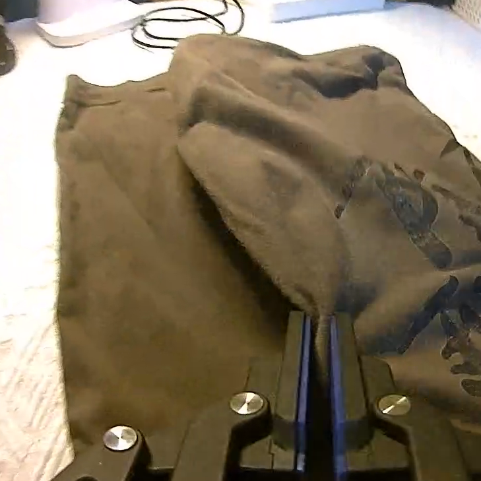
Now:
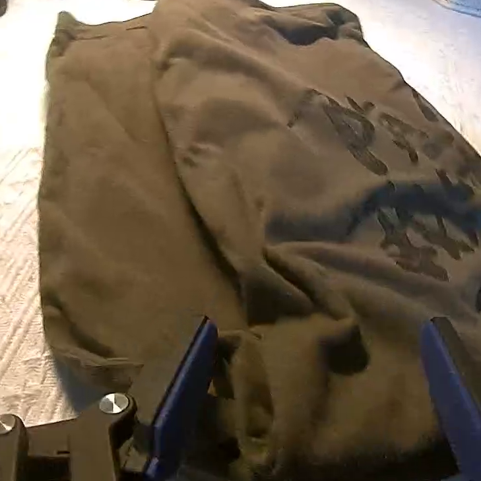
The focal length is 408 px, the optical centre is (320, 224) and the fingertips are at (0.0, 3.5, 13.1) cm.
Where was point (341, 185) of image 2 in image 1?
[401, 285]
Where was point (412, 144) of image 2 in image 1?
[475, 219]
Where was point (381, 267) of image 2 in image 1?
[446, 396]
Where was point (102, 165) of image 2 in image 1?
[124, 271]
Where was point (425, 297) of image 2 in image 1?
out of view
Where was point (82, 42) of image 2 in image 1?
[95, 110]
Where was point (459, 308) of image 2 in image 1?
out of view
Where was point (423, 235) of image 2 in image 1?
out of view
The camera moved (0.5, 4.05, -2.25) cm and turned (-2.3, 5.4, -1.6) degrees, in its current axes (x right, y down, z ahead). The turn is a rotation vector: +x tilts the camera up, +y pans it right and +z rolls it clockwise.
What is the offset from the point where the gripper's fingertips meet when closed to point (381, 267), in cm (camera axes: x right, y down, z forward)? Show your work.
Same point in image 1: (446, 396)
Lens distortion: too large to triangulate
Depth by eye: about 16.3 cm
Right of the camera = (x - centre x) * depth / focal length = (381 - 320) * 16.3 / 408 = 2.4 cm
Down from the camera = (y - centre y) * depth / focal length = (267 - 224) * 16.3 / 408 = 1.7 cm
Offset = (right, down, depth) - fingertips = (2.4, 1.7, 16.3) - (0.0, 3.5, 13.1) = (2.4, -1.8, 3.2) cm
Between the fingers? no
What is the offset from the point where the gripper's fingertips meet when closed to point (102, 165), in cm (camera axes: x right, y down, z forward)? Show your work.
Same point in image 1: (124, 271)
Lens distortion: too large to triangulate
Depth by eye: about 17.3 cm
Right of the camera: about -10.4 cm
Down from the camera: about -2.8 cm
Offset = (right, down, depth) - fingertips = (-10.4, -2.8, 17.3) - (0.0, 3.5, 13.1) = (-10.4, -6.3, 4.2) cm
Between the fingers? no
